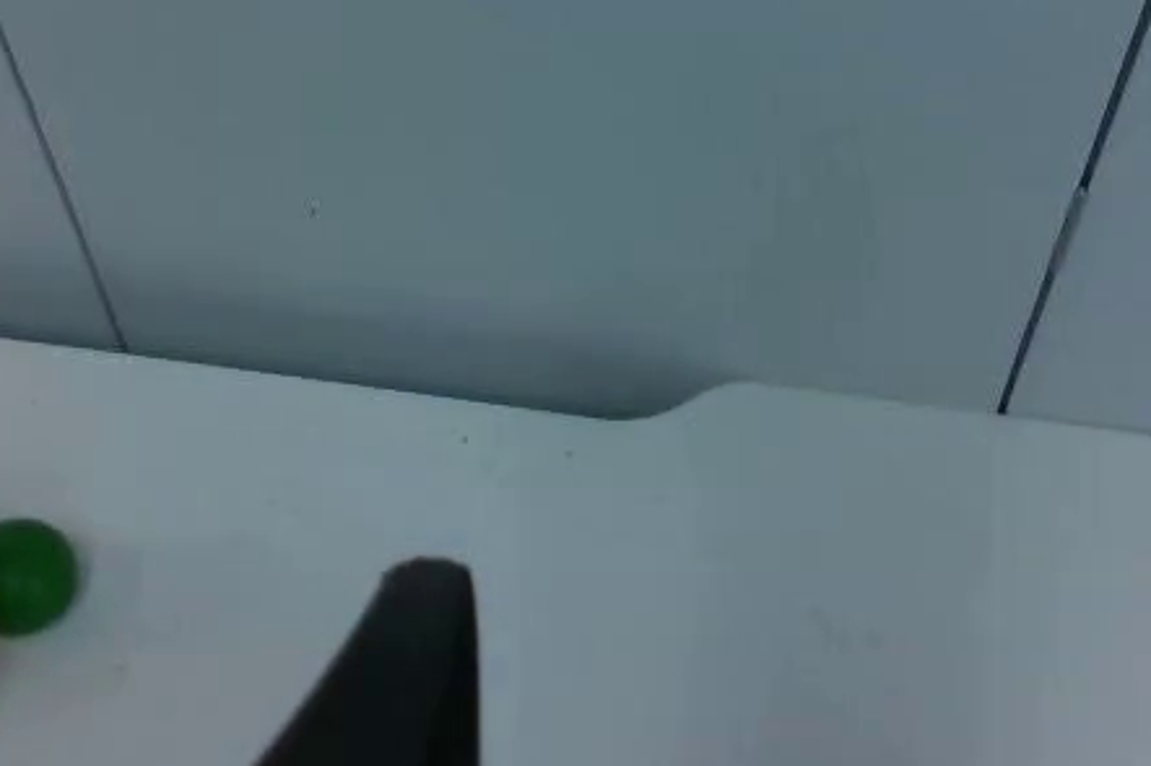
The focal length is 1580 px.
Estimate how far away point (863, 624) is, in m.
0.616
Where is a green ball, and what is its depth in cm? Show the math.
Position in the image: (16, 567)
Edges: (15, 520), (15, 634)
Span in the image = 634 - 520 = 114 px
Physical span ≈ 4.2 cm
Depth = focal length · physical span / span in the image = 1580 · 4.2 / 114 = 58.2 cm
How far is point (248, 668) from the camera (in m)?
0.611
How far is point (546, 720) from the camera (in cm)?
59.3
